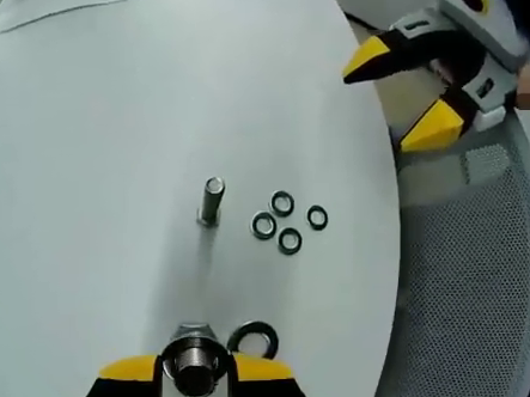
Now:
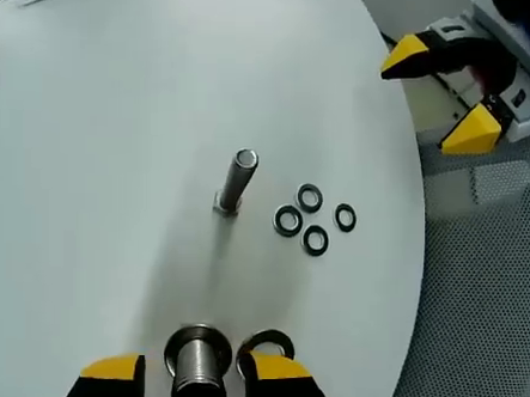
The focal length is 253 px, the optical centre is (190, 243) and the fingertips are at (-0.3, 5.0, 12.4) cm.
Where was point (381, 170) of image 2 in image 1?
[350, 169]
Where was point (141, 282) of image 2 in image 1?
[141, 291]
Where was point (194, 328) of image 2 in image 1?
[192, 338]
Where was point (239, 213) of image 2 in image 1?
[220, 224]
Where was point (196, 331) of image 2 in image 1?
[194, 341]
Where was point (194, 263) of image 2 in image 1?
[184, 270]
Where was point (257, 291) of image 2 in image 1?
[241, 290]
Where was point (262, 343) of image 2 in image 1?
[249, 334]
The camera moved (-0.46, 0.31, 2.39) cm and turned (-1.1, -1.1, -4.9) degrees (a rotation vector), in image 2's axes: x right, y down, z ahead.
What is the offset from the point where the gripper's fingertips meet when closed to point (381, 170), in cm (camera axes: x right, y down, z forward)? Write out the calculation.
Same point in image 1: (350, 169)
Lens distortion: too large to triangulate
Estimated depth ≈ 15.3 cm
Right of the camera ≈ 15.2 cm
Down from the camera ≈ -5.8 cm
From the fingertips = (right, down, depth) − fingertips = (15.2, -5.8, 15.3) − (-0.3, 5.0, 12.4) = (15.5, -10.8, 2.9) cm
Between the fingers? no
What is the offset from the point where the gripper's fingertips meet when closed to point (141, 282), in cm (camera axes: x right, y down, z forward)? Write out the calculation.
Same point in image 1: (141, 291)
Lens distortion: small
Without the rotation = (141, 291) rotated by (1.1, 1.1, 4.9) degrees = (142, 282)
Disparity in x = 142 − 141 = 1 px, too small to triangulate
Estimated depth ≈ 14.5 cm
Right of the camera = (x − centre x) × depth ÷ focal length = (141 − 190) × 14.5 ÷ 253 = -2.8 cm
Down from the camera = (y − centre y) × depth ÷ focal length = (282 − 243) × 14.5 ÷ 253 = 2.2 cm
From the fingertips = (right, down, depth) − fingertips = (-2.8, 2.2, 14.5) − (-0.3, 5.0, 12.4) = (-2.5, -2.8, 2.1) cm
Between the fingers? no
